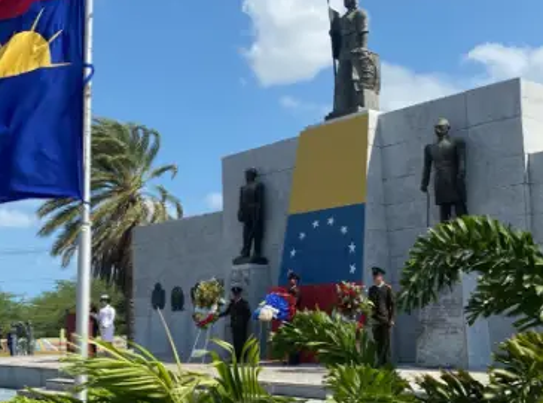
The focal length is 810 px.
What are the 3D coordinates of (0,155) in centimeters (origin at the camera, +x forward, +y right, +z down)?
(629, -212, -36)

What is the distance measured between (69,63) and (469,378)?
4315 mm

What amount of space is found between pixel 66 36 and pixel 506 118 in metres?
9.27

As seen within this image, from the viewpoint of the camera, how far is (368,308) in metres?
12.1

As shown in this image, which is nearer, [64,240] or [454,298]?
[454,298]

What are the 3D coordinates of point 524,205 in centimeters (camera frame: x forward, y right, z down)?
(1361, 414, 9)

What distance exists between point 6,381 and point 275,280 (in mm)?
6619

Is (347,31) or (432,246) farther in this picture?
(347,31)

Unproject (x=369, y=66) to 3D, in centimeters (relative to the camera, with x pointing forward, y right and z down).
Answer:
(1684, 198, -273)

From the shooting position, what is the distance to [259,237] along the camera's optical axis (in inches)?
705

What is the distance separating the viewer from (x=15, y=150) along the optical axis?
624 centimetres

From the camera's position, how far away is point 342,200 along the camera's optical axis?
16.1 m

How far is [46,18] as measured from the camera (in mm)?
6530

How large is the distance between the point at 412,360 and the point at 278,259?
13.3ft

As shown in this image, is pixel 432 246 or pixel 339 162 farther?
pixel 339 162

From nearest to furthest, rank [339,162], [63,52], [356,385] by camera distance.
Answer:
1. [356,385]
2. [63,52]
3. [339,162]

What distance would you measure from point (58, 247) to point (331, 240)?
598 inches

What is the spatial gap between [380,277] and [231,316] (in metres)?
4.65

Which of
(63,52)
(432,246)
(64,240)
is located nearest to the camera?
(432,246)

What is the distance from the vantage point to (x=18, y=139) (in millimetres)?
6263

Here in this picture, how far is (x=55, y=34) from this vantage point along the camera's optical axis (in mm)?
6502

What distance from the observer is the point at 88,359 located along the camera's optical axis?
10.1 feet

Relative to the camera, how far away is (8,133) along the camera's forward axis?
20.7ft
